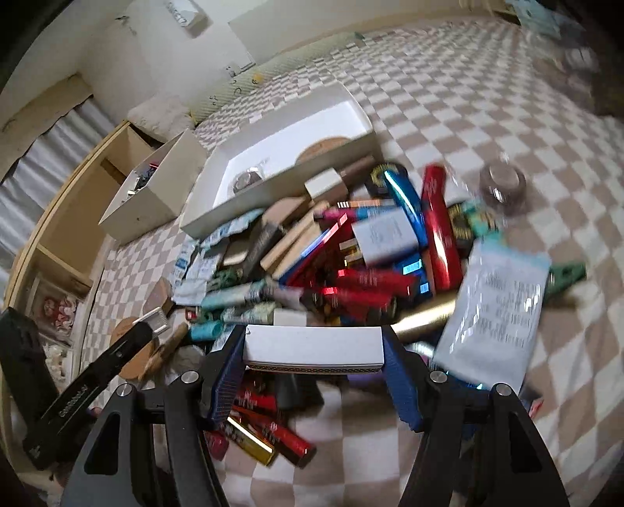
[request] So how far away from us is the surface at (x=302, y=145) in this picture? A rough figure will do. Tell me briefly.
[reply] 38 centimetres or so.
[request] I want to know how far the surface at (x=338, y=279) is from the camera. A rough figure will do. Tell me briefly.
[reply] 19 centimetres, roughly.
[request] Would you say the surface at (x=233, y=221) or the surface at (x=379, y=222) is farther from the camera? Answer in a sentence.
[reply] It's the surface at (x=233, y=221).
